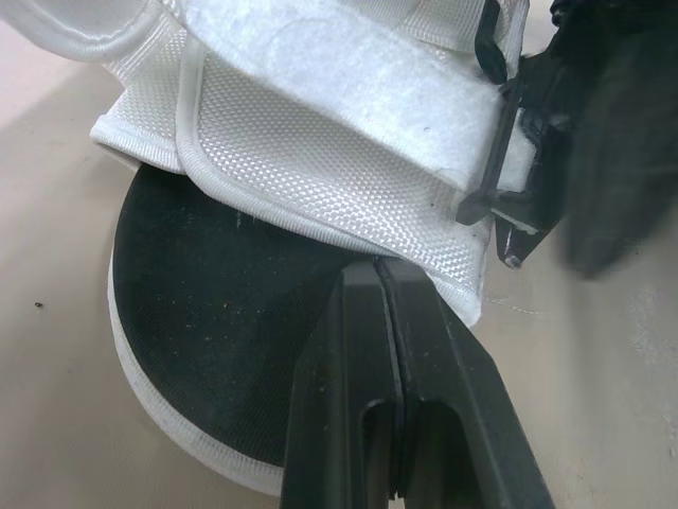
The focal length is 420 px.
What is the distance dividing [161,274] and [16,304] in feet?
0.131

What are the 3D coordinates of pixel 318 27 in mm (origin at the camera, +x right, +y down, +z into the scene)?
(-4, -43, 79)

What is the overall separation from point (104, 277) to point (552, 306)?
0.120 m

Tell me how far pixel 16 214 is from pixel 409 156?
11.4 centimetres

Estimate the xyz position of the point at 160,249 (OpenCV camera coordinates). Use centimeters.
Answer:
(-4.3, -0.1, 10.0)

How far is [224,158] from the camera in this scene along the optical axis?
96mm

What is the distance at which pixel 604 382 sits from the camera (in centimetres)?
10.4

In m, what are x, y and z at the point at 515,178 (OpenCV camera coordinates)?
(0.036, -0.015, 0.085)

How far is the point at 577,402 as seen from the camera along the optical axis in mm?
101

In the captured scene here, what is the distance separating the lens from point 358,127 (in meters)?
0.084

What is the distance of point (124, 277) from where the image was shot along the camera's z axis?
0.097m

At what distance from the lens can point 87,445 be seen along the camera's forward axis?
84 millimetres

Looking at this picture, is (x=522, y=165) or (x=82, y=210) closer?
(x=522, y=165)

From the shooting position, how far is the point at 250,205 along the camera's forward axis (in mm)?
94

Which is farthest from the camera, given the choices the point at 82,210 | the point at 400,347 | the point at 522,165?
the point at 82,210

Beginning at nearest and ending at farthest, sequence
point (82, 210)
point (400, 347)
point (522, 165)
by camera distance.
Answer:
point (400, 347), point (522, 165), point (82, 210)

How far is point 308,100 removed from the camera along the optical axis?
8.1 cm

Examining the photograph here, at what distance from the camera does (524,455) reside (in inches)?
2.03

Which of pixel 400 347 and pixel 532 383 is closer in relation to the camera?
pixel 400 347

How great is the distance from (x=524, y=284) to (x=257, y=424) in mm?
80

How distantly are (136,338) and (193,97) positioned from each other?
57mm

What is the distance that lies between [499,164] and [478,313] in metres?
0.038
